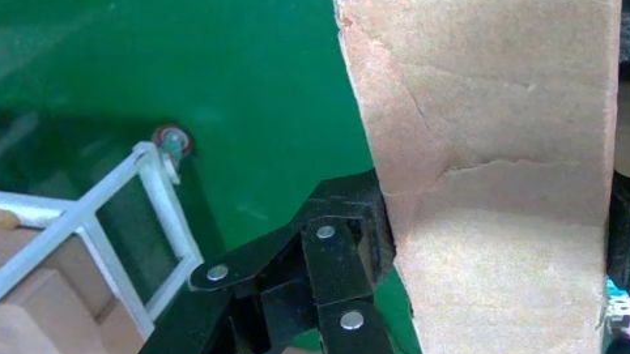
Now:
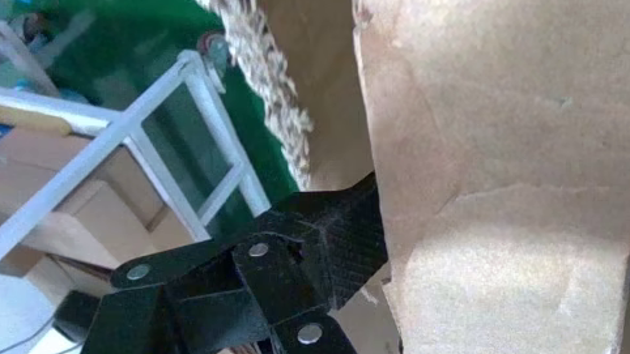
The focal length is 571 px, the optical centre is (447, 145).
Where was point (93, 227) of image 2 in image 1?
[41, 319]
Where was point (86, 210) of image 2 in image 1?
[34, 301]
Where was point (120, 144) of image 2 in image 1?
[73, 233]
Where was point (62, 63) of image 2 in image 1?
[1, 167]
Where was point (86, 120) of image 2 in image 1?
[37, 211]
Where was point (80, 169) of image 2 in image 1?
[32, 256]
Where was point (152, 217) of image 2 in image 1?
[101, 309]
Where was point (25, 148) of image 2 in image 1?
out of view
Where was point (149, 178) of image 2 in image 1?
[99, 269]
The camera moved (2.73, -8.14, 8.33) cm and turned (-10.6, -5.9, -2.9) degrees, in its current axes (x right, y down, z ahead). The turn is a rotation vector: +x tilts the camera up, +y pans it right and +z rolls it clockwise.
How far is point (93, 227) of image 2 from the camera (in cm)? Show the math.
Same point in image 1: (41, 319)
Lens distortion: small
With the camera's turn undone = (41, 319) rotated by (10.6, 5.9, 2.9) degrees = (130, 184)
Parallax in y = 184 - 227 = -43 px
Pixels from centre = 184 - 145 = 39 px
Depth = (focal length * move down - pixels from centre * move ahead) / parallax = (571 * (-8.14) - 39 * 8.33) / (-43) = (-4647.94 - 324.87) / (-43) = -4972.81 / (-43) = 115.6 cm
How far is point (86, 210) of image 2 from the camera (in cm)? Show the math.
Same point in image 1: (34, 301)
Lens distortion: small
With the camera's turn undone = (34, 301) rotated by (10.6, 5.9, 2.9) degrees = (123, 168)
Parallax in y = 168 - 210 = -42 px
Pixels from centre = 168 - 145 = 23 px
Depth = (focal length * move down - pixels from centre * move ahead) / parallax = (571 * (-8.14) - 23 * 8.33) / (-42) = (-4647.94 - 191.59) / (-42) = -4839.53 / (-42) = 115.2 cm
